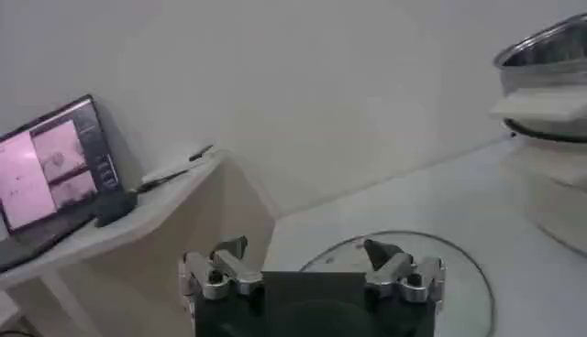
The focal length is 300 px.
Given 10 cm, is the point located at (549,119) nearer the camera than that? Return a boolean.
false
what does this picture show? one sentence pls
A gripper's view of a white work surface with a round glass-like disc, a metal pot-like container on the right and a lit laptop on a ledge to the left.
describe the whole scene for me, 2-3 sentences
A dark gripper with metal-jointed fingers is at the bottom of the view, in front of a white surface with a round, clear, glass-like disc with a dark rim on it. A laptop with its screen on sits on a white ledge at the left, with a few dark items beside it. At the right edge there's a shiny metal pot-like container with pale pieces around it, and a plain pale wall fills the background.
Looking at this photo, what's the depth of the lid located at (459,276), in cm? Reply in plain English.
The camera is separated from the lid located at (459,276) by 36.9 cm.
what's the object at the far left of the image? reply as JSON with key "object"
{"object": "laptop"}
